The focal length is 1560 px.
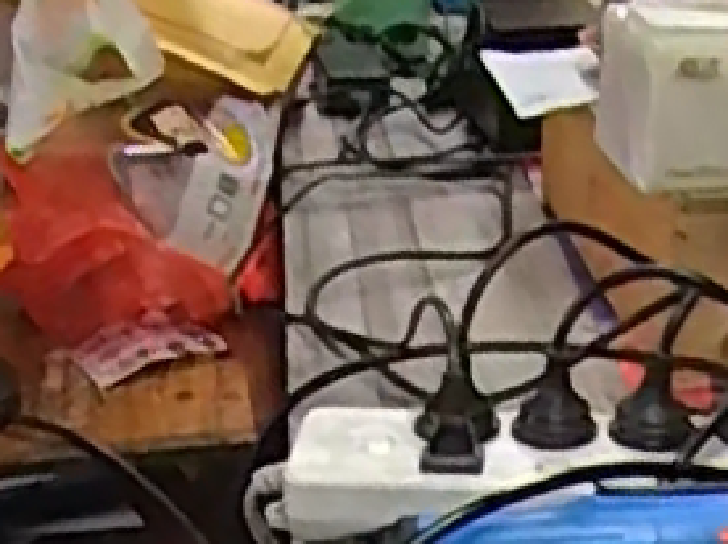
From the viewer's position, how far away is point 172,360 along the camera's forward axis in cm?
101.9

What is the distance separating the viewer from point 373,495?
2.049 feet

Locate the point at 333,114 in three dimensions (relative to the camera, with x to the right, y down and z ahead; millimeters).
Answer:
(-22, -113, 1126)

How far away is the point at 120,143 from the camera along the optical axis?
3.333ft

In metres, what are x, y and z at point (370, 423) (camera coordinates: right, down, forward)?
(0.003, 0.064, 0.664)

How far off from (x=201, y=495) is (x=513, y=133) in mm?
460

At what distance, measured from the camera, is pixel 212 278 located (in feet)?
3.458

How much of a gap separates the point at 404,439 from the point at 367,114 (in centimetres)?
50.0

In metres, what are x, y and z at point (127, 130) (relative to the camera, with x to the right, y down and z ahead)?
(-0.153, -0.092, 1.019)

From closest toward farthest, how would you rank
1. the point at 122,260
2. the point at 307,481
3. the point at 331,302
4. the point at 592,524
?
1. the point at 592,524
2. the point at 307,481
3. the point at 331,302
4. the point at 122,260

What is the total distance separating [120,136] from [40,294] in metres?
0.132

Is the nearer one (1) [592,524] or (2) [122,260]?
(1) [592,524]

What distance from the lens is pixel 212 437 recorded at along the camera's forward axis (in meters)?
0.962

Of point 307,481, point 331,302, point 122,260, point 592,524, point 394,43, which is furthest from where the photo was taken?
point 394,43

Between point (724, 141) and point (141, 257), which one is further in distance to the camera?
point (141, 257)

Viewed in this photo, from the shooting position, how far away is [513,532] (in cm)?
56.7

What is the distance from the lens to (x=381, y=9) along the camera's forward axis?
4.103ft

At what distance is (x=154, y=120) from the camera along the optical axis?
1022 mm

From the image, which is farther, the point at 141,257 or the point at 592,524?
the point at 141,257

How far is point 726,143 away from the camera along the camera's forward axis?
0.700 m

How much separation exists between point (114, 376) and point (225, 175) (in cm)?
15.3

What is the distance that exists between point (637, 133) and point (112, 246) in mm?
458

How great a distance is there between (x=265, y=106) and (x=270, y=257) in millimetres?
117
